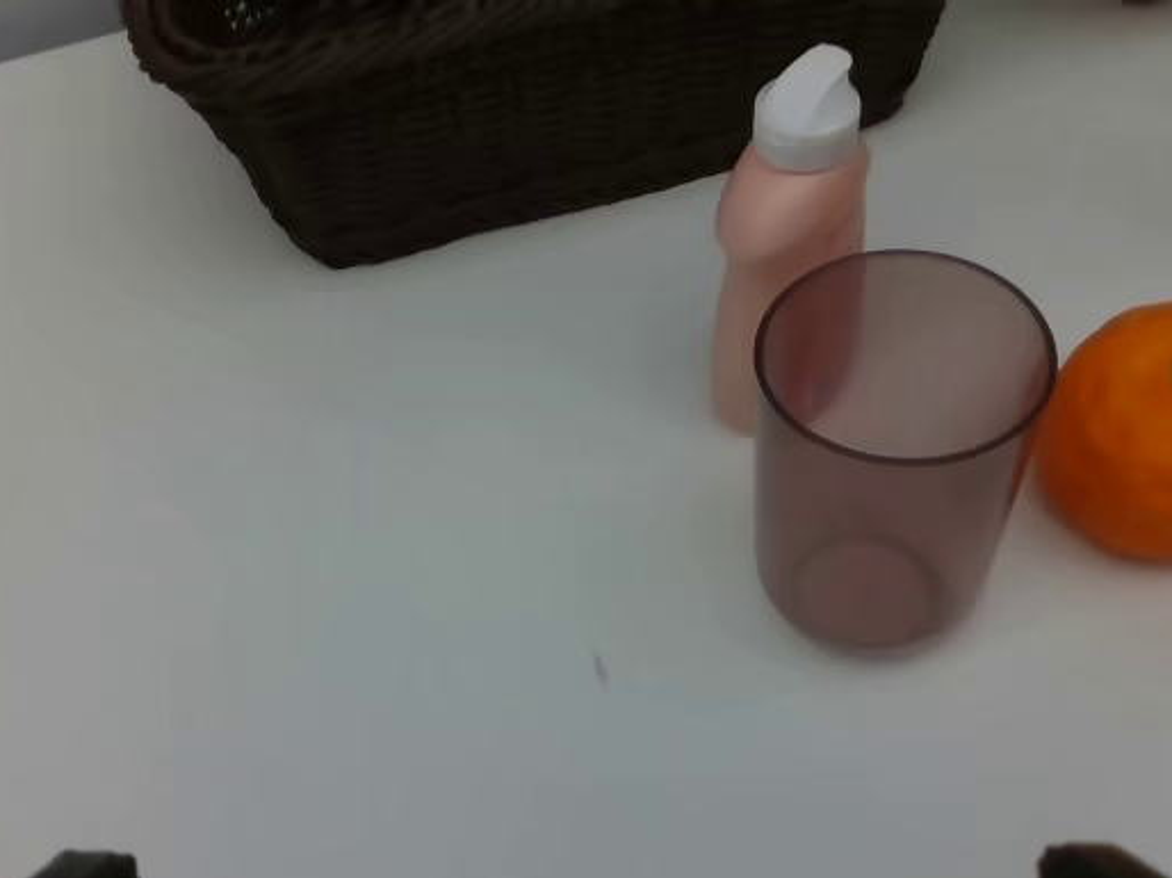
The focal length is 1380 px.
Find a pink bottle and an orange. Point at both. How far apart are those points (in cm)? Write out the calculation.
Pink bottle: pixel (790, 229), depth: about 38.8 cm
Orange: pixel (1159, 432), depth: about 38.2 cm
Offset in the image plane: about 11.5 cm
Depth offset = 38.8 - 38.2 = 0.6 cm
Distance = sqrt(offset in the image plane^2 + depth offset^2) = sqrt(11.5^2 + 0.6^2) = 11.5 cm
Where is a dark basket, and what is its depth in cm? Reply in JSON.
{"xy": [539, 117], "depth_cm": 47.7}
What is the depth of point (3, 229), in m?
0.528
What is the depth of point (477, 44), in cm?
44.0
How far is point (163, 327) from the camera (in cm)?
49.3
